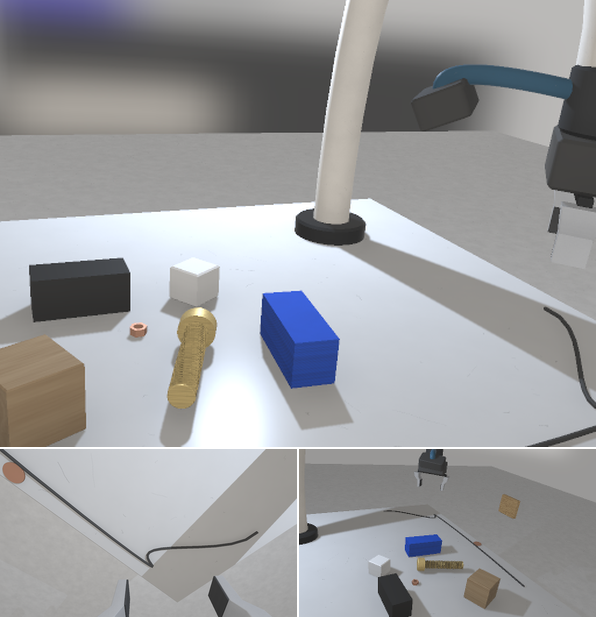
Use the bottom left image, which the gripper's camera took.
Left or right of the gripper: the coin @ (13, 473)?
left
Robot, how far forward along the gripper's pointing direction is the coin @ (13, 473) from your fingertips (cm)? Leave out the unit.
12.1
